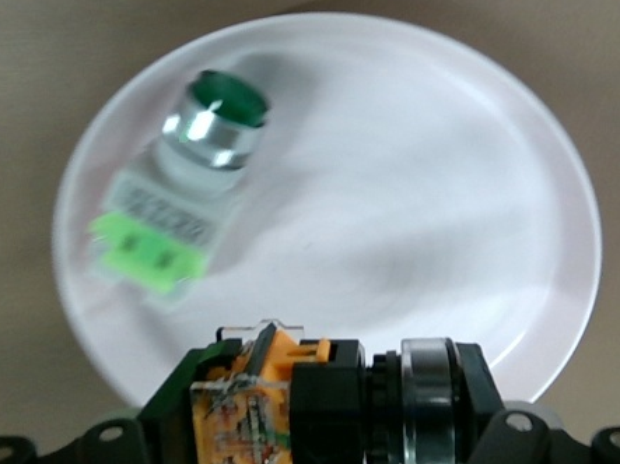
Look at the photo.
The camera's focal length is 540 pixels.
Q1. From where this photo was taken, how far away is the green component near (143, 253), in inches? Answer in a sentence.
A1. In this image, the depth of the green component near (143, 253) is roughly 6.6 inches.

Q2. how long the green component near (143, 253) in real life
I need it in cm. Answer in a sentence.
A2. End to end, the green component near (143, 253) spans about 3.5 centimetres.

